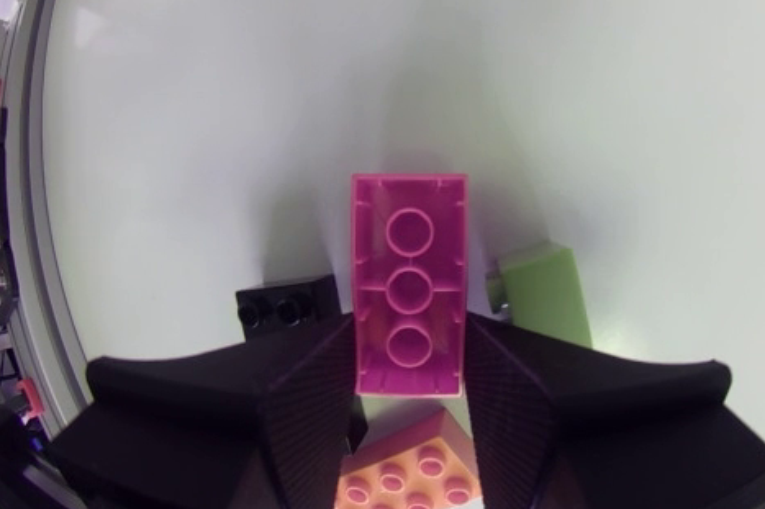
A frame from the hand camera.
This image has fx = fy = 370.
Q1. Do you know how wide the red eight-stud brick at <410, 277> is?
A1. 0.03 m wide.

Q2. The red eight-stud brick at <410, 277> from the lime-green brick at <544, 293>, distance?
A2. That's roughly 0.04 m.

